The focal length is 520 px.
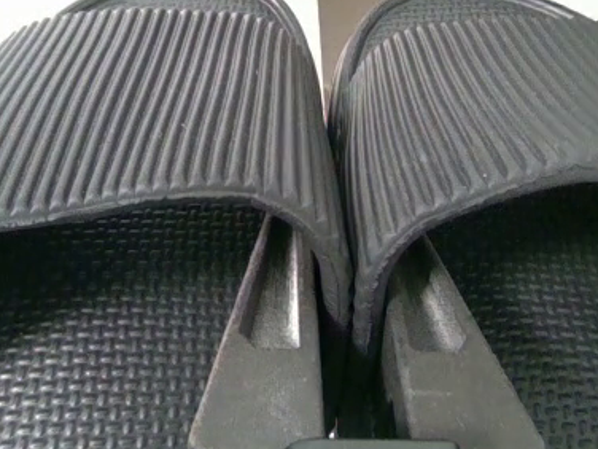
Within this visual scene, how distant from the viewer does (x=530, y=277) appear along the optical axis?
116 mm

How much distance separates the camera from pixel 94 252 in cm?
12.4

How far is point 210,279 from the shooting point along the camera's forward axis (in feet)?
0.377

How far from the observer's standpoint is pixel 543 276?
0.118m
